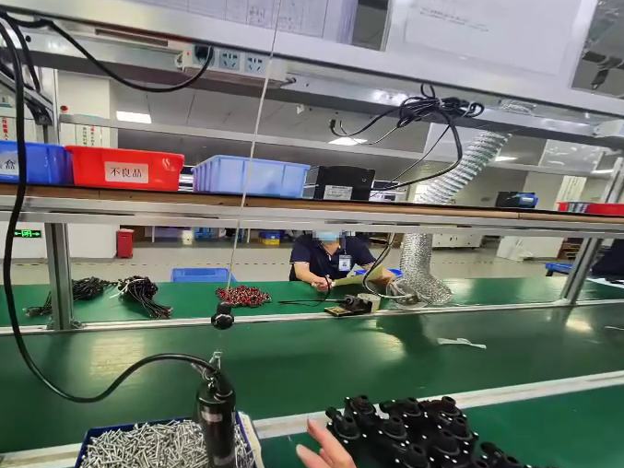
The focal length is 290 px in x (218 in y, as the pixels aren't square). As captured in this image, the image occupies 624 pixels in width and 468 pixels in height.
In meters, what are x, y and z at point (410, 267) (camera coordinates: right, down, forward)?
(0.310, 0.151, 1.054)

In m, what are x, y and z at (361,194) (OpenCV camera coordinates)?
(0.103, -0.114, 0.697)

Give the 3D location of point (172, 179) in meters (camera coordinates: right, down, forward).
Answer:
(-0.174, -0.093, 0.340)

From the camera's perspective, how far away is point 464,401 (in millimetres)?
676

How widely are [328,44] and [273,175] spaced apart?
0.628 feet

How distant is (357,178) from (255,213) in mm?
341

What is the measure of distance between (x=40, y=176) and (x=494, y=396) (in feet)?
3.294

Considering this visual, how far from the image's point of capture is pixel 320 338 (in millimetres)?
903

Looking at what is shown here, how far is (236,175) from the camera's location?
0.362 meters

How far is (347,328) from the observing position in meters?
0.993

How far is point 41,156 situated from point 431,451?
2.418 ft

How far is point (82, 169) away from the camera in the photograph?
29.1 centimetres

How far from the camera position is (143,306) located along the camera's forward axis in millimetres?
839

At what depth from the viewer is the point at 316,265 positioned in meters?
1.680

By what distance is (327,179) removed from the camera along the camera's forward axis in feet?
2.169

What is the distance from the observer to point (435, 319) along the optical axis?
120.9cm
